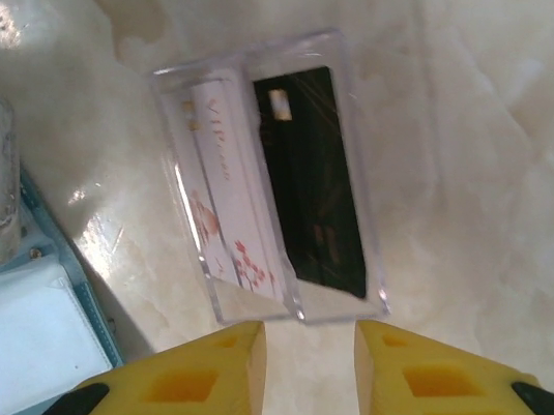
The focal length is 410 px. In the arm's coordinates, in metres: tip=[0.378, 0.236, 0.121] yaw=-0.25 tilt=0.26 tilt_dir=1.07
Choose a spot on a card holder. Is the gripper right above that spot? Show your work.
Card holder: pixel (29, 348)
Spot straight below the gripper: (297, 239)
Error right in the image ≈ -0.129 m
Error up in the image ≈ -0.062 m
Image right, in the arm's axes = (cos(yaw), sin(yaw)) = (cos(-0.25), sin(-0.25)) = (0.969, -0.247)
Image up, in the arm's axes = (-sin(yaw), cos(yaw)) = (0.247, 0.969)
Move = error right × image right + error up × image up = -0.129 × (0.969, -0.247) + (-0.062) × (0.247, 0.969) = (-0.140, -0.028) m
Goal = tip + move = (0.378, 0.236) + (-0.140, -0.028) = (0.238, 0.208) m
Distance to move = √((-0.140)² + (-0.028)²) = 0.143 m
Lined up (within 0.02 m)? 0.143 ≥ 0.02, so no
